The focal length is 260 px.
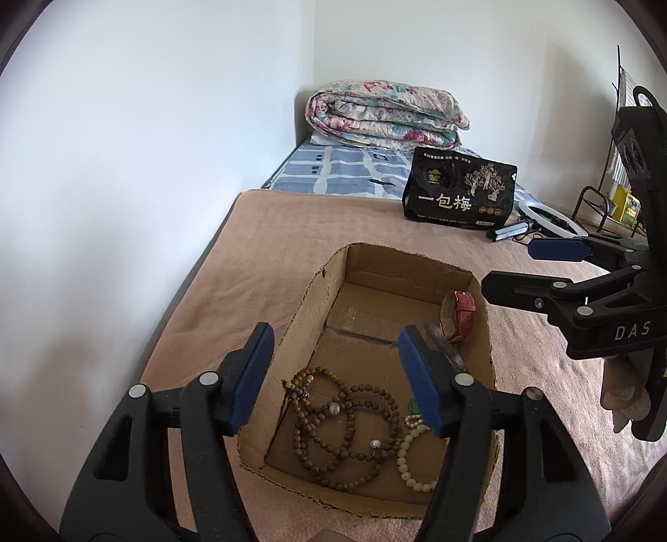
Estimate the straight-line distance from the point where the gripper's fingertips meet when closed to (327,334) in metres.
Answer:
0.144

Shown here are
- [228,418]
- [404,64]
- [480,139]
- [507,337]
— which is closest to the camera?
[228,418]

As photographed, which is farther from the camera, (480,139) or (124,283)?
(480,139)

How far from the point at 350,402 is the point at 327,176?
638 millimetres

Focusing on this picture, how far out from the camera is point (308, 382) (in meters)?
0.210

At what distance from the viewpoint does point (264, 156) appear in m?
0.659

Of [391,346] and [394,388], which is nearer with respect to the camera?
[394,388]

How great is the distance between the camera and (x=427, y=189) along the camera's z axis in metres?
0.452

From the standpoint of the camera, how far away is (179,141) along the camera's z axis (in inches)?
11.05

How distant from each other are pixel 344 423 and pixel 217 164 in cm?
43.9

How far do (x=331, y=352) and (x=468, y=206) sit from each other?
39.3cm

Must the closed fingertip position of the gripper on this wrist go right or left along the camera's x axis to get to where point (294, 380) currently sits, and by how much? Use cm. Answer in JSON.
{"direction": "left", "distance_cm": 3.4}

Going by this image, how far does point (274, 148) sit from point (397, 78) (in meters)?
1.043

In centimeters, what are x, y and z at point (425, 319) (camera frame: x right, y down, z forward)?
(10.9, 6.8, 28.9)

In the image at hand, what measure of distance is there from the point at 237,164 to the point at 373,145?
734mm

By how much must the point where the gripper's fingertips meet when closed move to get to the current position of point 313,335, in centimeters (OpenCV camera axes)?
(-2.0, 3.8, 12.0)

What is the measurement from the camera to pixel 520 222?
1.581ft

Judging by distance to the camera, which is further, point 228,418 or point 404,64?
point 404,64

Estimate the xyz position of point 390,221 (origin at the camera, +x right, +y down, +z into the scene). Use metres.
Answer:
(0.109, -0.081, 0.488)

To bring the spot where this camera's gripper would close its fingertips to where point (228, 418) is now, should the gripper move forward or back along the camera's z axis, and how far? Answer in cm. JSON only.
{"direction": "back", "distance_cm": 7.0}

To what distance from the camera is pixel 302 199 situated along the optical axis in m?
0.526

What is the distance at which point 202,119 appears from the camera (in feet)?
1.059

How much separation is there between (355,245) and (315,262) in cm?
8.9

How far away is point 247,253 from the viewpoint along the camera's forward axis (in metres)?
0.382

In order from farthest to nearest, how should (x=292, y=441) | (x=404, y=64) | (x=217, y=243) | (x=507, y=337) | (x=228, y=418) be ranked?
1. (x=404, y=64)
2. (x=217, y=243)
3. (x=507, y=337)
4. (x=292, y=441)
5. (x=228, y=418)

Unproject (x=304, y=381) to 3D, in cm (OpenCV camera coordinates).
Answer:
(-2.6, 10.5, 21.0)

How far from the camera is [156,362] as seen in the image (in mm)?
217
